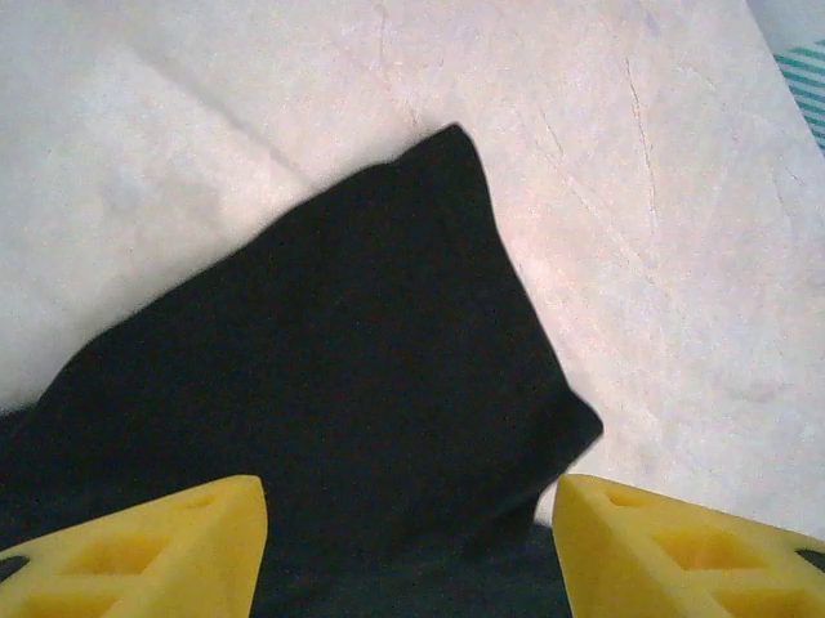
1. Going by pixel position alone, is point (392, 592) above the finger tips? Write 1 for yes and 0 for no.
0.
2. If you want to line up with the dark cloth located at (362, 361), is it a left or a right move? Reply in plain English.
Left!
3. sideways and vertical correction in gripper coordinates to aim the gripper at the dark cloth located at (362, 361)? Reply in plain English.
Move the gripper 1.8 cm to the left and 3.7 cm down.
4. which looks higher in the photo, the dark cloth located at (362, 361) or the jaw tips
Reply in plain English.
In the photo, the dark cloth located at (362, 361) appears higher than the jaw tips.
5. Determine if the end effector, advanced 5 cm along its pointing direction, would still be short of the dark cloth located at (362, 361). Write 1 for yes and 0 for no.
1
